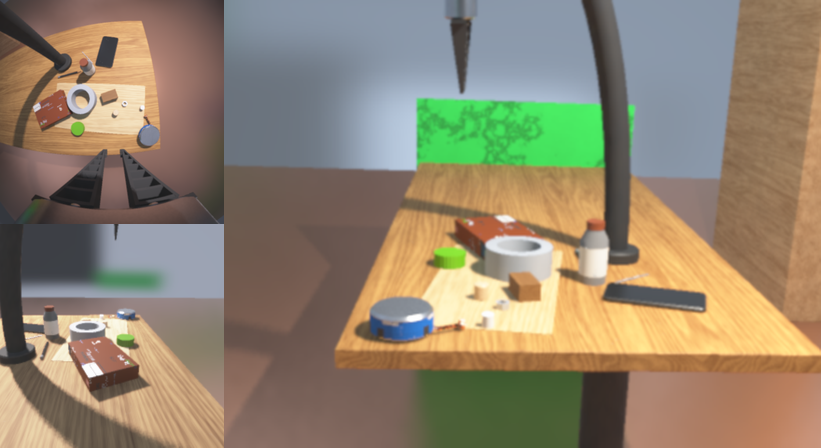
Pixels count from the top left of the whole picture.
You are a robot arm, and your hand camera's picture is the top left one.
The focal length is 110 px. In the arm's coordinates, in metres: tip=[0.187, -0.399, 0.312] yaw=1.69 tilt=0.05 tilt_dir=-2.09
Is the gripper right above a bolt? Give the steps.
Bolt: at (146, 117)
Where the gripper would land: (116, 120)
Error right in the image ≈ 0.121 m
Error up in the image ≈ 0.013 m
Image right, in the arm's axes = (cos(yaw), sin(yaw)) = (cos(1.69), sin(1.69)) = (-0.119, 0.993)
Image up, in the arm's axes = (-sin(yaw), cos(yaw)) = (-0.993, -0.119)
Move = error right * image right + error up * image up = 0.121 * (-0.119, 0.993) + 0.013 * (-0.993, -0.119) = (-0.027, 0.119) m
Target = tip + move = (0.187, -0.399) + (-0.027, 0.119) = (0.160, -0.280) m
Distance to move = sqrt((-0.027)^2 + 0.119^2) = 0.122 m
Lined up (within 0.02 m)? 0.122 >= 0.02, so no
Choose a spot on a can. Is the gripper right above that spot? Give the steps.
Can: at (149, 135)
Where the gripper would land: (116, 120)
Error right in the image ≈ 0.128 m
Error up in the image ≈ -0.059 m
Image right, in the arm's axes = (cos(yaw), sin(yaw)) = (cos(1.69), sin(1.69)) = (-0.119, 0.993)
Image up, in the arm's axes = (-sin(yaw), cos(yaw)) = (-0.993, -0.119)
Move = error right * image right + error up * image up = 0.128 * (-0.119, 0.993) + (-0.059) * (-0.993, -0.119) = (0.043, 0.134) m
Target = tip + move = (0.187, -0.399) + (0.043, 0.134) = (0.230, -0.265) m
Distance to move = sqrt(0.043^2 + 0.134^2) = 0.141 m
Lined up (within 0.02 m)? 0.141 >= 0.02, so no
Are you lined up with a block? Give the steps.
Block: at (109, 95)
Where the gripper would land: (116, 120)
Error right in the image ≈ -0.024 m
Error up in the image ≈ 0.099 m
Image right, in the arm's axes = (cos(yaw), sin(yaw)) = (cos(1.69), sin(1.69)) = (-0.119, 0.993)
Image up, in the arm's axes = (-sin(yaw), cos(yaw)) = (-0.993, -0.119)
Move = error right * image right + error up * image up = -0.024 * (-0.119, 0.993) + 0.099 * (-0.993, -0.119) = (-0.095, -0.036) m
Target = tip + move = (0.187, -0.399) + (-0.095, -0.036) = (0.092, -0.435) m
Distance to move = sqrt((-0.095)^2 + (-0.036)^2) = 0.102 m
Lined up (within 0.02 m)? 0.102 >= 0.02, so no
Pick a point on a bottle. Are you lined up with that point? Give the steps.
Bottle: at (87, 67)
Where the gripper would land: (116, 120)
Error right in the image ≈ -0.099 m
Error up in the image ≈ 0.196 m
Image right, in the arm's axes = (cos(yaw), sin(yaw)) = (cos(1.69), sin(1.69)) = (-0.119, 0.993)
Image up, in the arm's axes = (-sin(yaw), cos(yaw)) = (-0.993, -0.119)
Move = error right * image right + error up * image up = -0.099 * (-0.119, 0.993) + 0.196 * (-0.993, -0.119) = (-0.183, -0.122) m
Target = tip + move = (0.187, -0.399) + (-0.183, -0.122) = (0.004, -0.521) m
Distance to move = sqrt((-0.183)^2 + (-0.122)^2) = 0.220 m
Lined up (within 0.02 m)? 0.220 >= 0.02, so no
